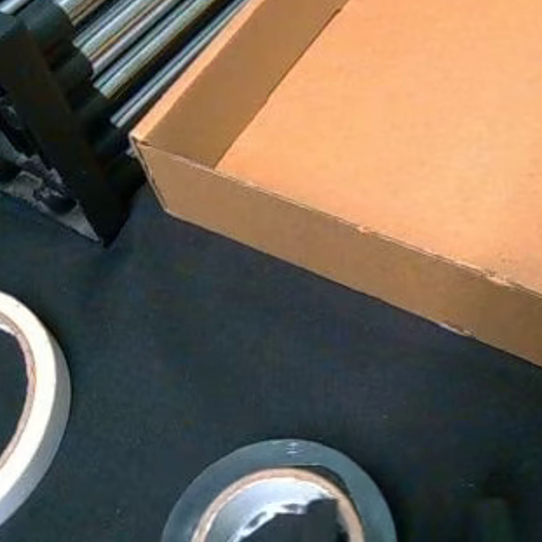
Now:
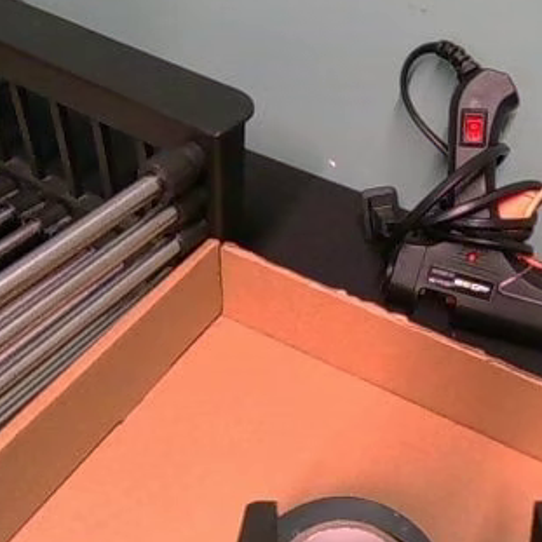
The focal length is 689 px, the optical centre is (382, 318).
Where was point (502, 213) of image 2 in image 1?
out of view
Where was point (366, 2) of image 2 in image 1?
out of view
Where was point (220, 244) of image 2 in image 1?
out of view
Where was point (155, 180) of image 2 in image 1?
out of view
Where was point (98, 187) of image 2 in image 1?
out of view
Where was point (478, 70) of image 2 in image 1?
out of view
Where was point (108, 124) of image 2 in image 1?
out of view
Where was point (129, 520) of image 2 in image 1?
[363, 67]
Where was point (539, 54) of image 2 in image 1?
out of view
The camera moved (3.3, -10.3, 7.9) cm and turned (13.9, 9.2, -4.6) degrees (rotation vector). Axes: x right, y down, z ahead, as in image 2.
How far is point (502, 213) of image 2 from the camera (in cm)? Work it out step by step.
Match in image 1: out of view, so can't triangulate
Depth ≈ 29.1 cm
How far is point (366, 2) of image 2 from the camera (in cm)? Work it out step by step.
Match in image 1: out of view, so can't triangulate
Depth ≈ 30.3 cm
